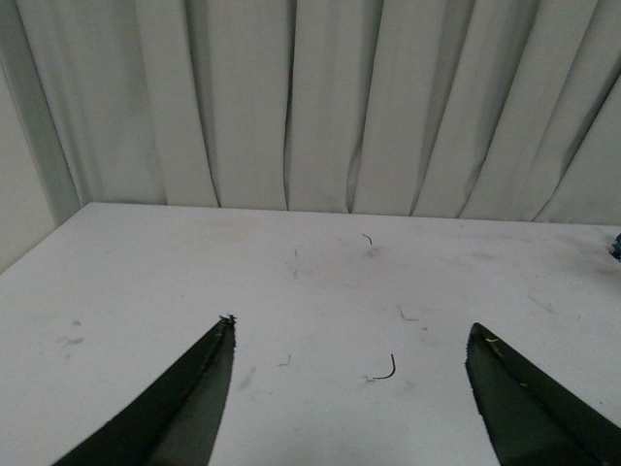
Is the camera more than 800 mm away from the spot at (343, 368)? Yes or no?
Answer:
no
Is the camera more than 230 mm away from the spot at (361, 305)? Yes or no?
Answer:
yes
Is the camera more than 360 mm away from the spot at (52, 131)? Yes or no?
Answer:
yes
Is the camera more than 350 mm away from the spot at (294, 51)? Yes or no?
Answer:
yes
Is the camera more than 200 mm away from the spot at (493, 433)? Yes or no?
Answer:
no
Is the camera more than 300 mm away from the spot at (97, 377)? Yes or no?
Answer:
yes
